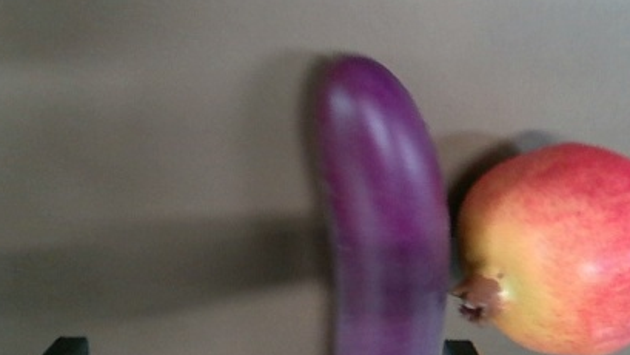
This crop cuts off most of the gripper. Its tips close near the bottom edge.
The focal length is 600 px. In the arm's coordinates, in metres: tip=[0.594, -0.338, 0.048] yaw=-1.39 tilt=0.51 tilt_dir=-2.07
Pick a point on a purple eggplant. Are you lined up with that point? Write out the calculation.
Purple eggplant: at (378, 158)
Where the gripper would land: (214, 250)
Error right in the picture: about 0.047 m
Error up in the picture: about 0.039 m
Picture right, in the arm's axes = (cos(yaw), sin(yaw)) = (cos(-1.39), sin(-1.39)) = (0.180, -0.984)
Picture up, in the arm's axes = (-sin(yaw), cos(yaw)) = (0.984, 0.180)
Move = error right * picture right + error up * picture up = 0.047 * (0.180, -0.984) + 0.039 * (0.984, 0.180) = (0.047, -0.039) m
New position = tip + move = (0.594, -0.338) + (0.047, -0.039) = (0.641, -0.377) m
Distance to move = sqrt(0.047^2 + (-0.039)^2) = 0.061 m
Lined up (within 0.02 m)? 0.061 >= 0.02, so no
